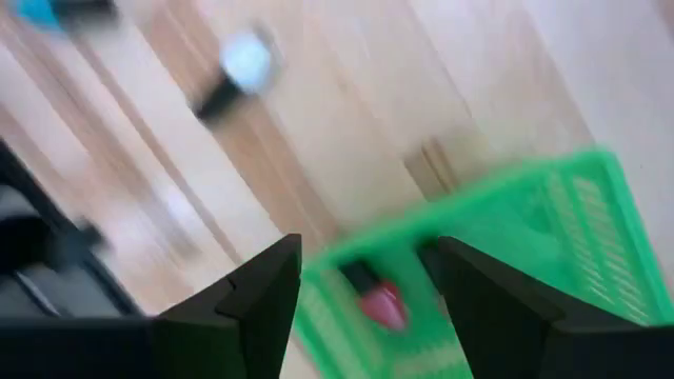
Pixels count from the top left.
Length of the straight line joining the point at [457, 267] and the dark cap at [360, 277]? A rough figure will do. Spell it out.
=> five inches
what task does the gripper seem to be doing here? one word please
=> sorting
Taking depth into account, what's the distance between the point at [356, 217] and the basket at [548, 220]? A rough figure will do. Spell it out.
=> four inches
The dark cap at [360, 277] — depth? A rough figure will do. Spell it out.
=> eight inches
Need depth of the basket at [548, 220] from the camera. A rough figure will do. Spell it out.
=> seven inches
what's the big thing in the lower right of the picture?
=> it's a green plastic basket with slotted sides.
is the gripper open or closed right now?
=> it looks open
